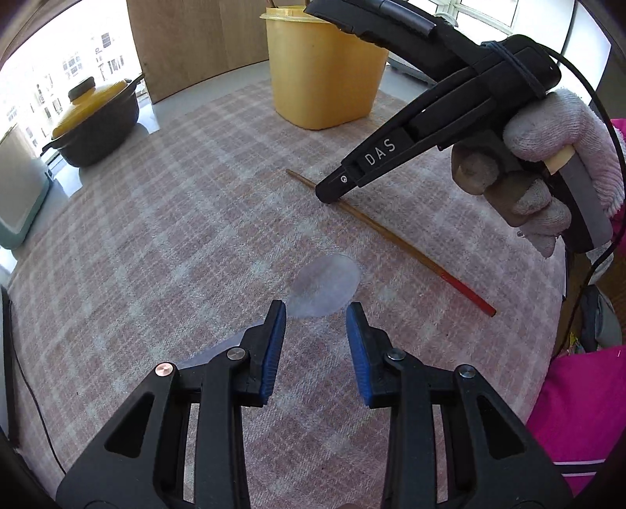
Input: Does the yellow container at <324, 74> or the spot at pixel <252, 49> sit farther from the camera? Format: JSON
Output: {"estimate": "spot at pixel <252, 49>"}
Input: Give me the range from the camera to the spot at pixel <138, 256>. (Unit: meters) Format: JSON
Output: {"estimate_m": 0.164}
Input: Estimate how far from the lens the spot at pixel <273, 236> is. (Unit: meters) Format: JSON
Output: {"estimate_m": 0.181}
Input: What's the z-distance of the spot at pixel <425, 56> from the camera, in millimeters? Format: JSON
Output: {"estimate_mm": 71}
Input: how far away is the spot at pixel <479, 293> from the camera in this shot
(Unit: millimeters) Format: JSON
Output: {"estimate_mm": 165}
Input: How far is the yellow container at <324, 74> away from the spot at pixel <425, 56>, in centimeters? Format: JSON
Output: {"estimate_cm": 15.2}
